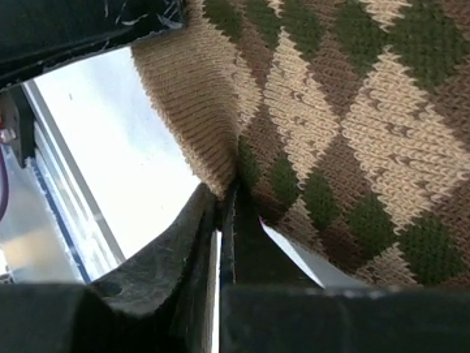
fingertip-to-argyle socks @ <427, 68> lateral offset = right: 3.5 cm
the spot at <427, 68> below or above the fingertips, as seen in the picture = above
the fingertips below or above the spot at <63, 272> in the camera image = above
